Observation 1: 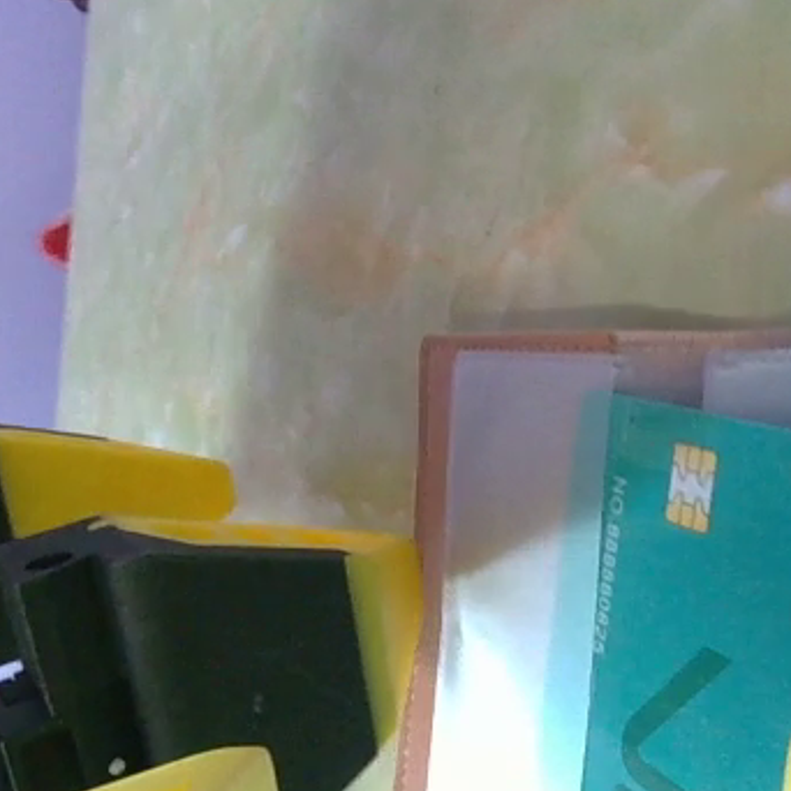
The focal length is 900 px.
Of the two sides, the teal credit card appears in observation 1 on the right.
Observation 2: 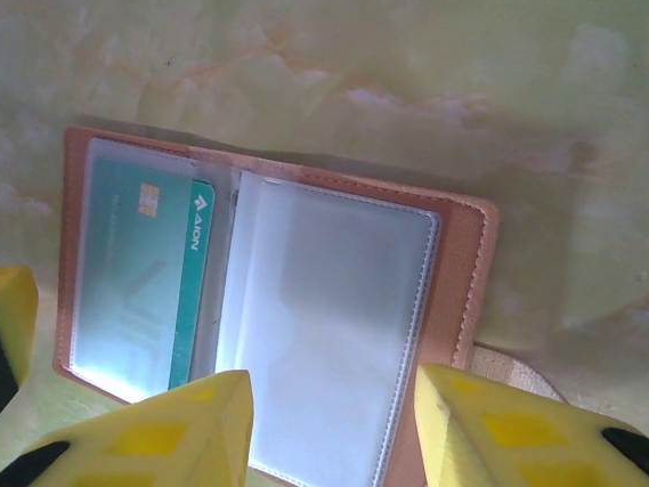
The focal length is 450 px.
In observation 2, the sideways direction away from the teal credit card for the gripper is right.
